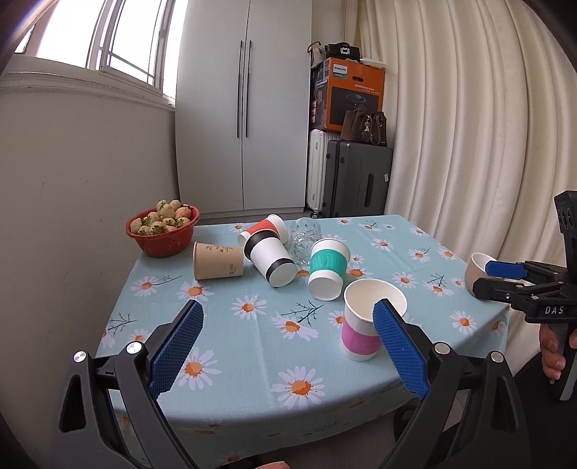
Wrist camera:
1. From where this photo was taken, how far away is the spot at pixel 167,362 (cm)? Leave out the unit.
6.7
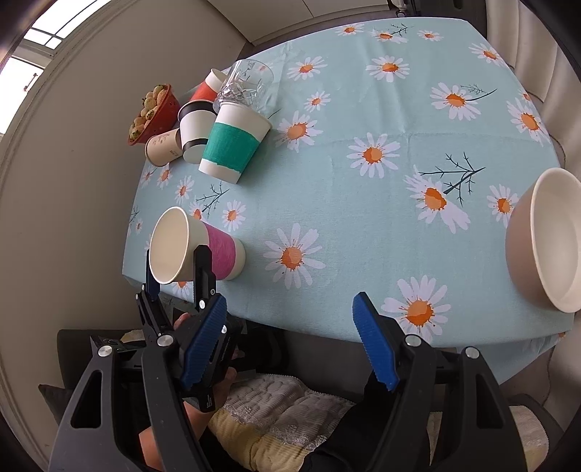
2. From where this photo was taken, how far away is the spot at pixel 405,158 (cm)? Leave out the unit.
18.4
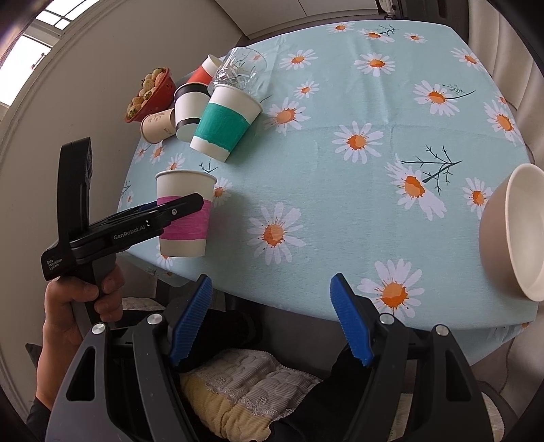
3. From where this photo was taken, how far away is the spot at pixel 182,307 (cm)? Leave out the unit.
8.2
